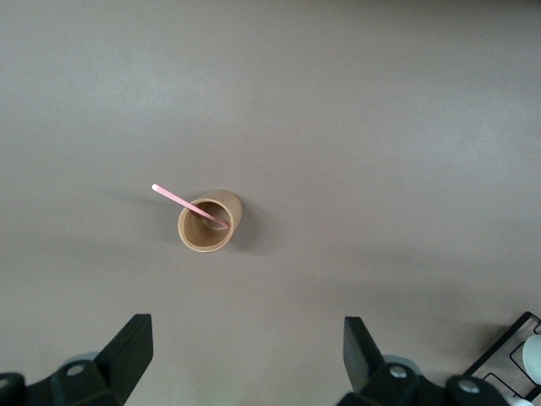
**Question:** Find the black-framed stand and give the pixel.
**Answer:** column 516, row 350

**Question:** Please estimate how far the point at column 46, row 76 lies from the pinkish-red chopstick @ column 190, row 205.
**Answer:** Roughly 379 mm in a straight line.

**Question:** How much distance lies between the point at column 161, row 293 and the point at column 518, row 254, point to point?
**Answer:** The distance is about 679 mm.

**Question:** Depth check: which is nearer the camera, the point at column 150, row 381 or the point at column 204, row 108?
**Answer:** The point at column 204, row 108 is the nearer one.

